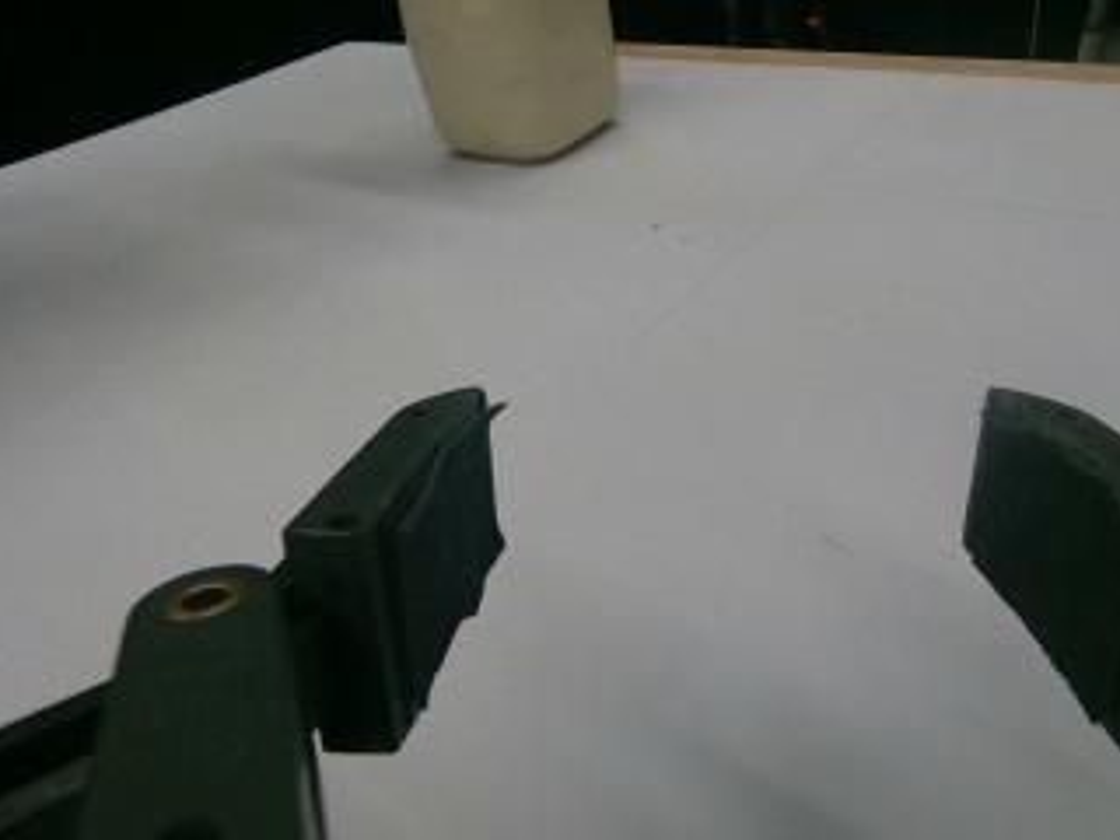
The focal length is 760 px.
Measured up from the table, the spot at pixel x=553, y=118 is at 2 cm.
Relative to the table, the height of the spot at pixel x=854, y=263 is 0 cm.
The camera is 14 cm above the table.
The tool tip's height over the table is 6 cm.
